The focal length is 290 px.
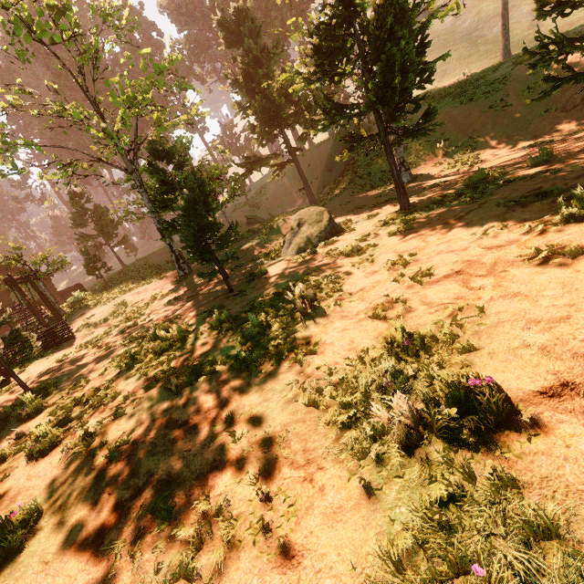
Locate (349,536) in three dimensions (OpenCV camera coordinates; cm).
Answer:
(47, 199, 238)

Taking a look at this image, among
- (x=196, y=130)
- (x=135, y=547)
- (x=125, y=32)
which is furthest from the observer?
(x=196, y=130)

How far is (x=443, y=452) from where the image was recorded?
2.62 meters

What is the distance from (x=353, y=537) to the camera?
7.73 ft

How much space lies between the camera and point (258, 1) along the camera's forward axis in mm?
32156

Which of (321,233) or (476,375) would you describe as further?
(321,233)

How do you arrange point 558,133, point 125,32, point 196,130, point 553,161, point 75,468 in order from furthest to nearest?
point 196,130 → point 125,32 → point 558,133 → point 553,161 → point 75,468

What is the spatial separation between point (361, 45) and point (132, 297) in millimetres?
16153

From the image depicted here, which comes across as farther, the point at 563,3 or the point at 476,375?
the point at 563,3

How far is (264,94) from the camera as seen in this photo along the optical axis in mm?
18312

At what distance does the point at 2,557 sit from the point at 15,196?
62455mm

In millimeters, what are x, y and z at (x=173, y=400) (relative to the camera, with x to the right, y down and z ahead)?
(-2202, 2015, 5441)

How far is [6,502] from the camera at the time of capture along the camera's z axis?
14.9ft

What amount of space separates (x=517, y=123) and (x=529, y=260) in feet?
48.1

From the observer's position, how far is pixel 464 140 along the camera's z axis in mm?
16453

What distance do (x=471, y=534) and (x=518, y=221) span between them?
6.40m

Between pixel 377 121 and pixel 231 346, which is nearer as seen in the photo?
pixel 231 346

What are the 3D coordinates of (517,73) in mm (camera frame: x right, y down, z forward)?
(12460, -12057, 16109)

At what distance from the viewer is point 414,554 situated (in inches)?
83.1

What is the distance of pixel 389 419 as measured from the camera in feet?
10.4

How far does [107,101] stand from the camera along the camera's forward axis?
1656 inches

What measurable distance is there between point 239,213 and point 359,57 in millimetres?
26186

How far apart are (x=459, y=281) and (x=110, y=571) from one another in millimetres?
6009
